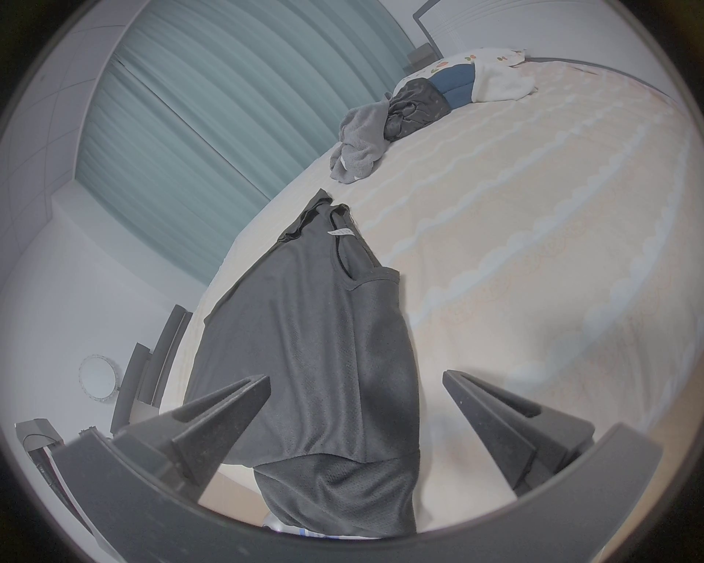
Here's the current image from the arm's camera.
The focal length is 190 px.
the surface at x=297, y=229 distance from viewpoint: 38.7 centimeters
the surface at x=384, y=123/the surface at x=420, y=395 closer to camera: the surface at x=420, y=395
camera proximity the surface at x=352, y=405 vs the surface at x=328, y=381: the surface at x=352, y=405
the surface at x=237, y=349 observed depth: 29.7 centimeters
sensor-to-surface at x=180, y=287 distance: 191.7 centimeters
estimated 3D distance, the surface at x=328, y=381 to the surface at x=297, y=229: 32.2 centimeters
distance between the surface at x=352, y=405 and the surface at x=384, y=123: 54.2 centimeters
